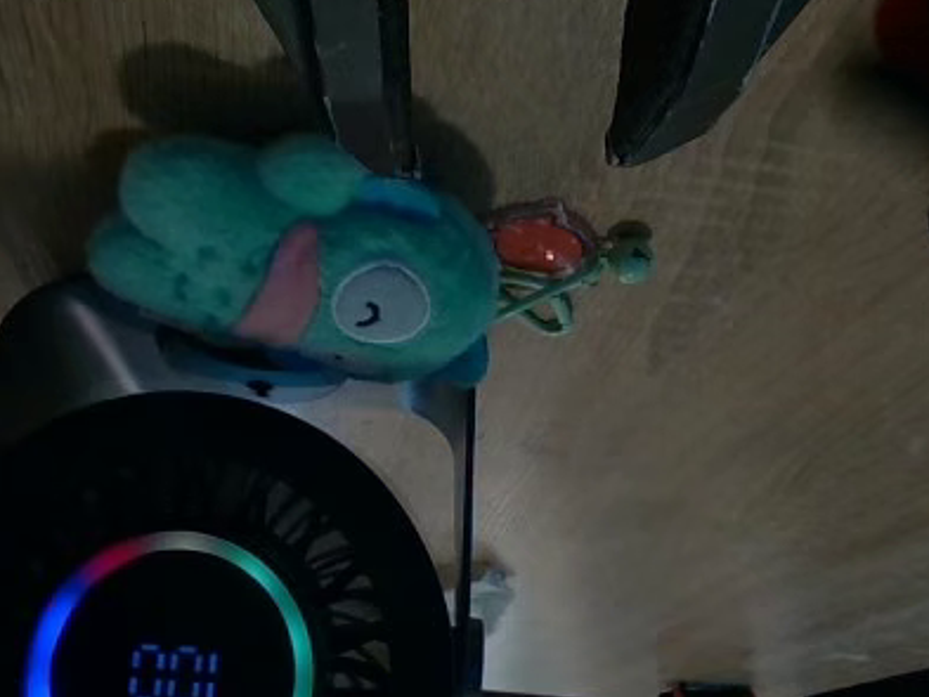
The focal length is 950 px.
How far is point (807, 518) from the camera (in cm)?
47.8
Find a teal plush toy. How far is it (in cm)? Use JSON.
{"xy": [284, 249], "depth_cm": 22.0}
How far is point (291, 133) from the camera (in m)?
0.236
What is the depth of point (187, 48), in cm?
21.6
